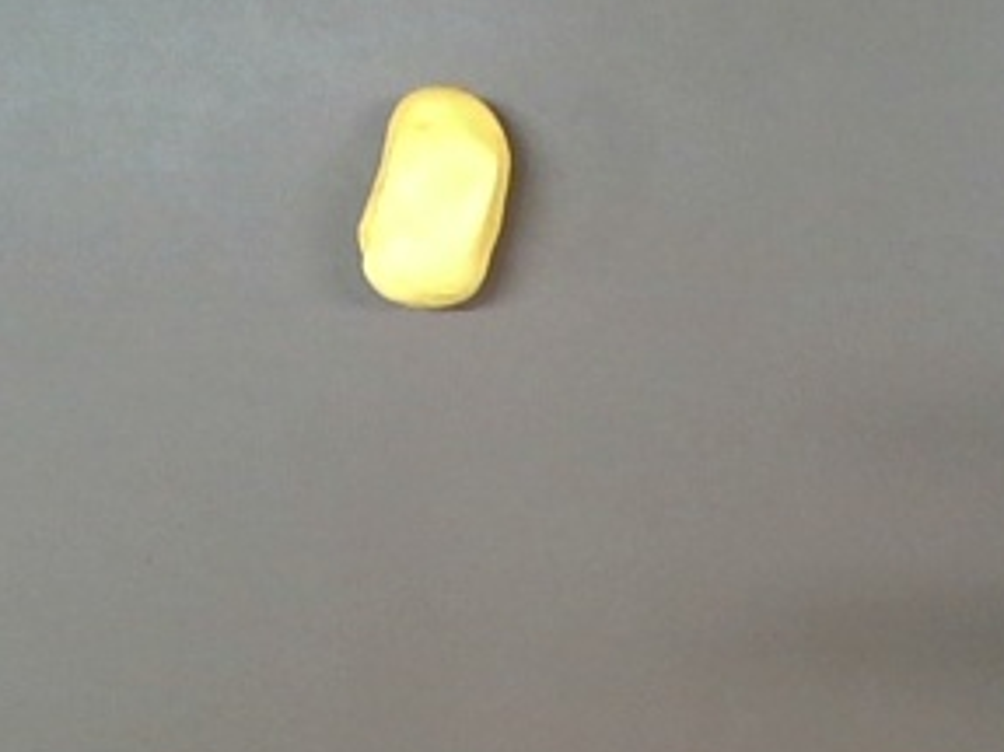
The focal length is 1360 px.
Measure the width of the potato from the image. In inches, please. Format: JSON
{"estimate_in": 2.2}
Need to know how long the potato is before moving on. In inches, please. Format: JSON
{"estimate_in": 3.6}
